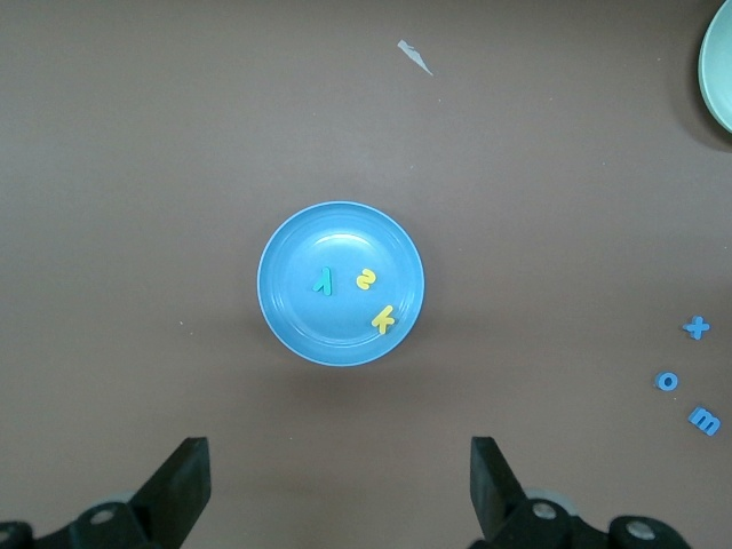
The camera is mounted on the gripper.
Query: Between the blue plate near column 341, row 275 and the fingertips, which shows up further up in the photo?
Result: The blue plate near column 341, row 275.
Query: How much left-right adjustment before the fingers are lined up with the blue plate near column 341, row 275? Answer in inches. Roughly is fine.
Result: Left by 1 in.
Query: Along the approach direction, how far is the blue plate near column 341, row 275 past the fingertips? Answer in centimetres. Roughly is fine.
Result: Approx. 39 cm.
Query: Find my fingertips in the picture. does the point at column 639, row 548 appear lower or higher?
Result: Lower.
